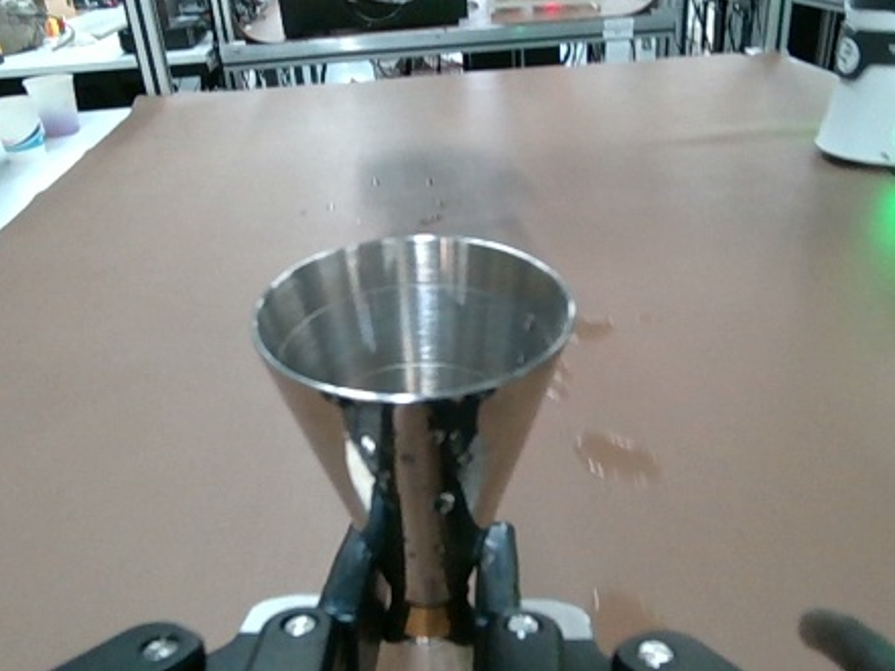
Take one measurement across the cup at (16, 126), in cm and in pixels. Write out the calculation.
Physical size ≈ 7.8 cm
Edges: (7, 98), (25, 152)
Size in pixels = √((25 − 7)² + (152 − 98)²) = 57 px
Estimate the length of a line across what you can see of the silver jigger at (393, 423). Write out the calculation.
Physical size ≈ 3.7 cm
Edges: (279, 385), (514, 464)
Size in pixels = √((514 − 279)² + (464 − 385)²) = 248 px
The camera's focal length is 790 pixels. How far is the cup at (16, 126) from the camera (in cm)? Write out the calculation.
Depth = focal length × physical size ÷ size in pixels = 790 × 7.8 ÷ 57 = 108.1 cm
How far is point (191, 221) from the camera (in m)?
0.849
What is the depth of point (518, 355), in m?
0.132
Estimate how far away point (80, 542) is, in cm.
41.9
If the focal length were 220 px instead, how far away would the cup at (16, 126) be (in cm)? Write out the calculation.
Depth = focal length × physical size ÷ size in pixels = 220 × 7.8 ÷ 57 = 30.1 cm
